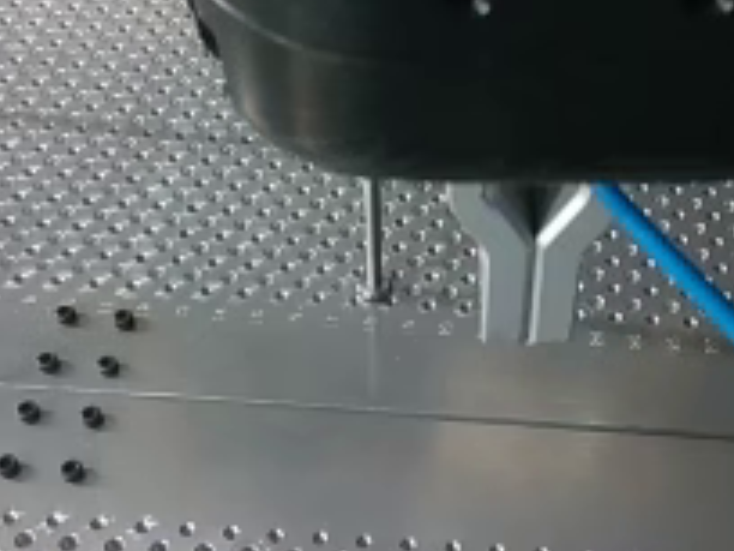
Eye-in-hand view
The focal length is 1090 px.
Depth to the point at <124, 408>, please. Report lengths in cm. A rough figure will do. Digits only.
54
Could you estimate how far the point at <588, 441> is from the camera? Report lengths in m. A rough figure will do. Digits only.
0.53
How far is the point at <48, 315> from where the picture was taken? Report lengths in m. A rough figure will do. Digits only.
0.58
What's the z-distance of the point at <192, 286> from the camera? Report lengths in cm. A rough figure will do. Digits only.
60
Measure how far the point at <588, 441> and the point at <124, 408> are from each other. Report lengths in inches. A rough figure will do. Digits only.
9
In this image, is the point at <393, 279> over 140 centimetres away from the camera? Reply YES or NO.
NO
